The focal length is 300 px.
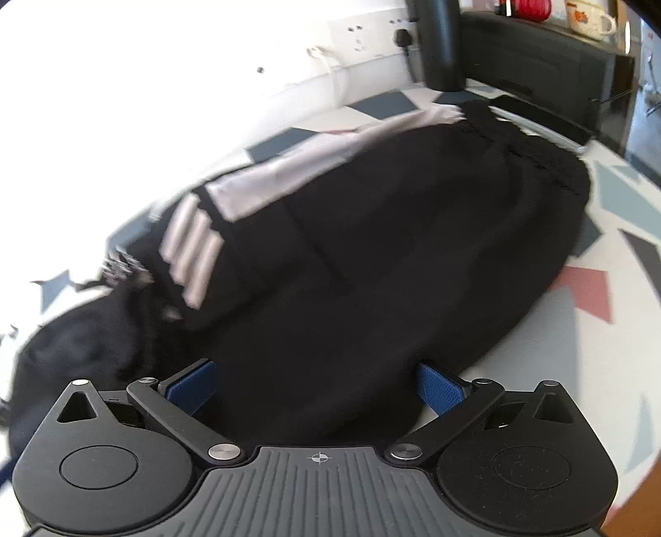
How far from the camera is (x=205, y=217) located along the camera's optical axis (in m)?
0.26

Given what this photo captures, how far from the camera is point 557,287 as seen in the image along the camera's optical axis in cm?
18.2

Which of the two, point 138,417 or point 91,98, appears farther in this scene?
point 91,98

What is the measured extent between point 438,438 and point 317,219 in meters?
0.21

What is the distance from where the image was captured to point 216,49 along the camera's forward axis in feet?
1.08

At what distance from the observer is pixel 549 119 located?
0.31 metres

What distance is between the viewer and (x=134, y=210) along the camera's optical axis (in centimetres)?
41.5

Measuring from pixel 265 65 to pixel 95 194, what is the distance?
13.43 inches

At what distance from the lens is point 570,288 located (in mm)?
177

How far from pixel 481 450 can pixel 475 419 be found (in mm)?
15

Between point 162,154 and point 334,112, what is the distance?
0.937 feet

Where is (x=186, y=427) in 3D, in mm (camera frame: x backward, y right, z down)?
(-68, -33, 32)

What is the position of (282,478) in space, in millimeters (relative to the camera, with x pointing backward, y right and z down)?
(-52, -7, 34)

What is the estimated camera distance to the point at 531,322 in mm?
176

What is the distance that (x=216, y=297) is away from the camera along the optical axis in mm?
237

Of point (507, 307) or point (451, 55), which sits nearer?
point (507, 307)

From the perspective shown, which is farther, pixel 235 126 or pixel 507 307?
pixel 235 126

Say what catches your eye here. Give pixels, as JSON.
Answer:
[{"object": "black garment", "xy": [372, 256]}]
